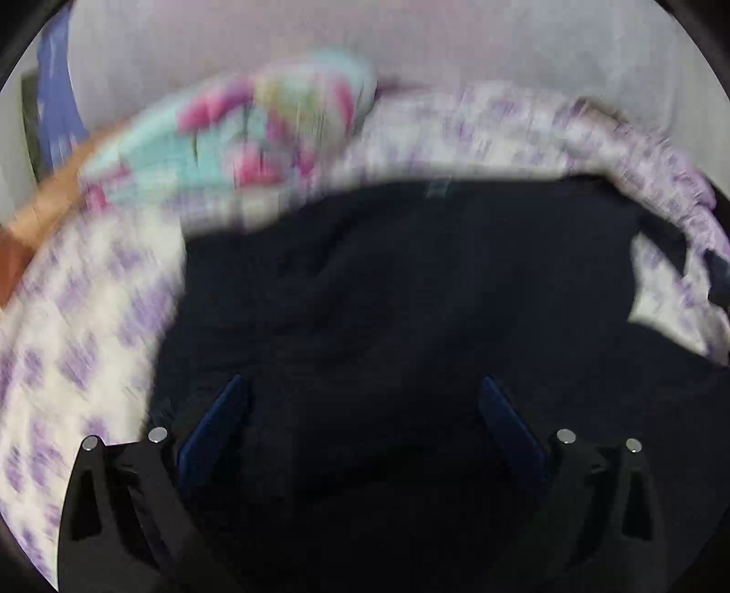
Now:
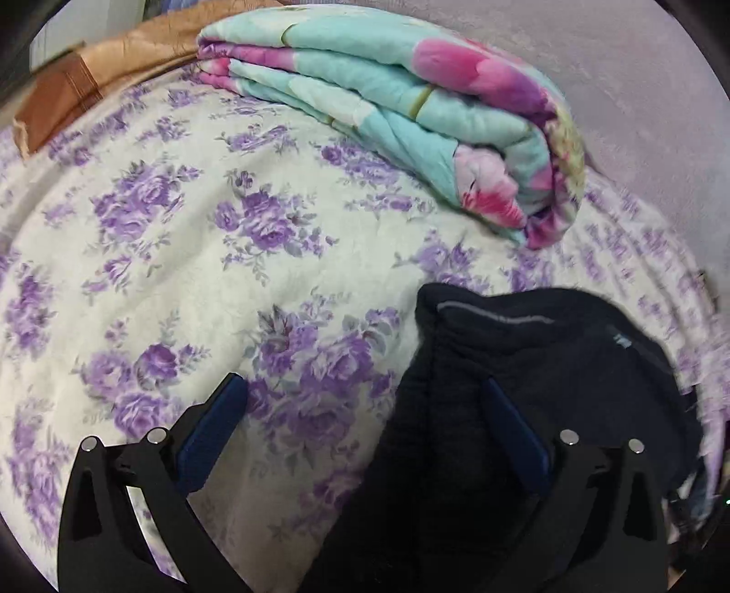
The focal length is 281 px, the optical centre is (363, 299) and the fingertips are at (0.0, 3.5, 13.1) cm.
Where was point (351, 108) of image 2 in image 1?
[170, 172]
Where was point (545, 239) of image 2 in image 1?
[311, 161]
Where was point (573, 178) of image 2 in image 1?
[294, 117]
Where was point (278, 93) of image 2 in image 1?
[133, 194]
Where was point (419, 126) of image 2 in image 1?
[200, 156]
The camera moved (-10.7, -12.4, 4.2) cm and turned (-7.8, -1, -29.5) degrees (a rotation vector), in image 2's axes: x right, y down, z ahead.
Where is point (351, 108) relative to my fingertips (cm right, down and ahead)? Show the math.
Same point in image 1: (170, 172)
Lens distortion: too large to triangulate
Estimated depth ~ 18.4 cm
Right of the camera ~ -0.9 cm
Down from the camera ~ -15.0 cm
Offset = (right, down, depth) - fingertips = (-0.9, -15.0, 18.4) - (0.0, 3.5, 13.1) = (-0.9, -18.5, 5.3) cm
Between the fingers? no
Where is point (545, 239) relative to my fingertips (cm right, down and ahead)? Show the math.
Same point in image 1: (311, 161)
Lens distortion: too large to triangulate
Estimated depth ~ 17.6 cm
Right of the camera ~ 13.8 cm
Down from the camera ~ -4.5 cm
Offset = (right, down, depth) - fingertips = (13.8, -4.5, 17.6) - (0.0, 3.5, 13.1) = (13.8, -8.0, 4.5) cm
Between the fingers? no
